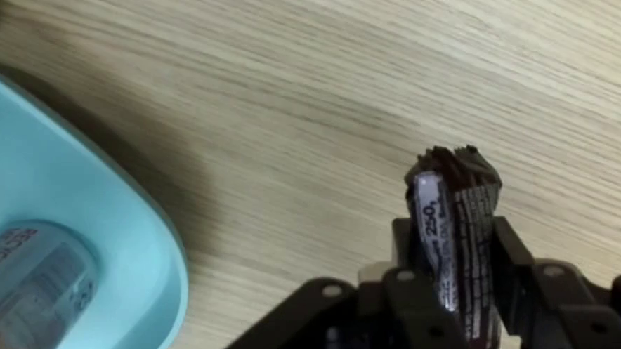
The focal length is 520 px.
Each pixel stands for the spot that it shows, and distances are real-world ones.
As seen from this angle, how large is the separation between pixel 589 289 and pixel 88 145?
0.647ft

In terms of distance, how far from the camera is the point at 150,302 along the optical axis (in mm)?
275

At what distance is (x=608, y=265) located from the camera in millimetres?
262

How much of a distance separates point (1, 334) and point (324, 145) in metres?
0.150

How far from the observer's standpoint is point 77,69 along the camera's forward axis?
242 mm

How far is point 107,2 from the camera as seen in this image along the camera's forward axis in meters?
0.231

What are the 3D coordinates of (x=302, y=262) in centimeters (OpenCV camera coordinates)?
(-0.4, 4.6, 26.9)

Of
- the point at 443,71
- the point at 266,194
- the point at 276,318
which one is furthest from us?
the point at 266,194

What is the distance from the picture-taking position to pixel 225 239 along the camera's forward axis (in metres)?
0.266

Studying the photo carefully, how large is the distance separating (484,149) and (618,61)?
7.1 cm

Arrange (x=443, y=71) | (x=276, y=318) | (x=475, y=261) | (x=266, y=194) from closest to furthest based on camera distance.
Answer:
(x=276, y=318), (x=475, y=261), (x=443, y=71), (x=266, y=194)

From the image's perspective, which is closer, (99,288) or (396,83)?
(396,83)

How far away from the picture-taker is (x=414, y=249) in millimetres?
151

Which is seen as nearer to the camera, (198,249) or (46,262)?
(46,262)

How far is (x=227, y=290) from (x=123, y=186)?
0.263ft

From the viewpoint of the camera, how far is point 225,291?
0.276m

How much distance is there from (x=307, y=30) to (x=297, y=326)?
0.157 m

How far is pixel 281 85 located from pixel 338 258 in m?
0.093

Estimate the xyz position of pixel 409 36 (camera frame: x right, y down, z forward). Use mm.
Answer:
(44, -61, 229)

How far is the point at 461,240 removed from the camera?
5.61 inches

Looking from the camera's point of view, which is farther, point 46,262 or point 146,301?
point 146,301

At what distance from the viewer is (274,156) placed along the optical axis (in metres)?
0.251

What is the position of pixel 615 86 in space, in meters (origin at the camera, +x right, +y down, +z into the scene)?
(0.142, -0.041, 0.231)
